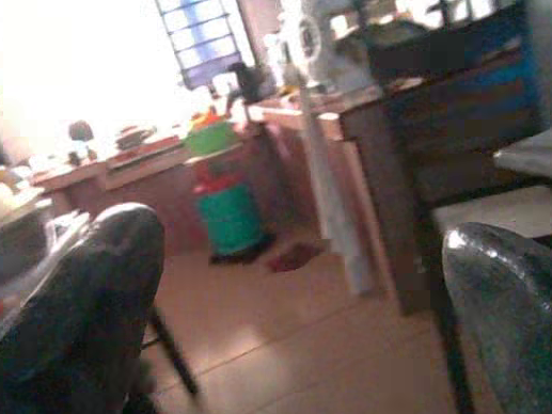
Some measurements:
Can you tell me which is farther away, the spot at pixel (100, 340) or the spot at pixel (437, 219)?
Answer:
spot at pixel (437, 219)
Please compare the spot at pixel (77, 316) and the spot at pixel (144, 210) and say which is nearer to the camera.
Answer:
spot at pixel (77, 316)
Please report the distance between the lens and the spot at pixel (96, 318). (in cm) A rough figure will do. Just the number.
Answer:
7
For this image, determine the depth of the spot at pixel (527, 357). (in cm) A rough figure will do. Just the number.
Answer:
7
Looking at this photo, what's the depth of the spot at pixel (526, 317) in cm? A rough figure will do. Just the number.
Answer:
7
